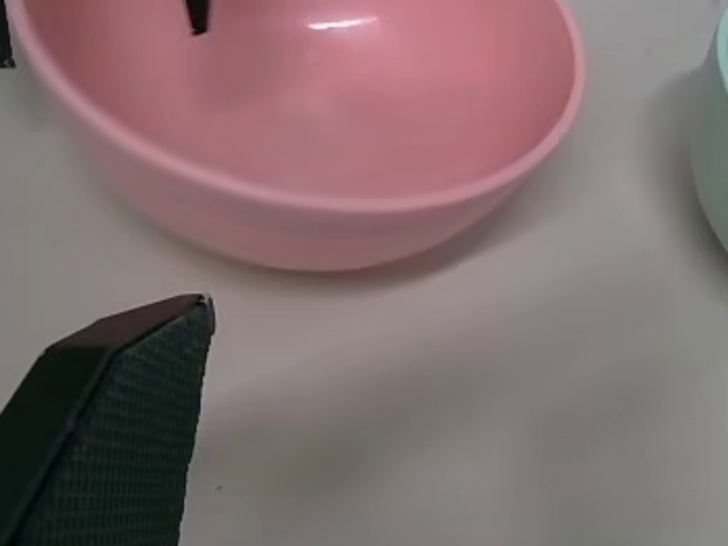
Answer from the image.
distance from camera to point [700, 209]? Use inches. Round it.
10 in
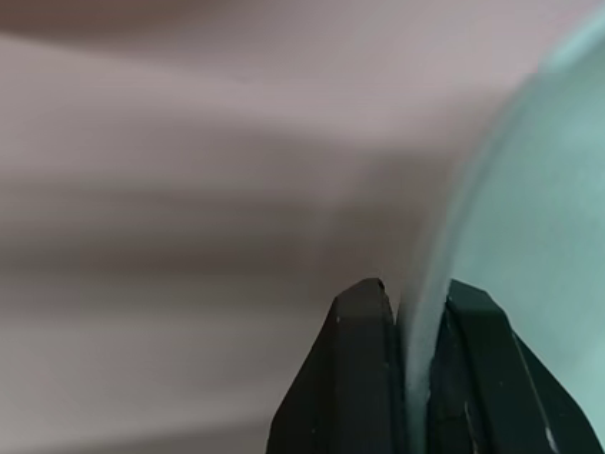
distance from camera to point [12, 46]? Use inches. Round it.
4 in
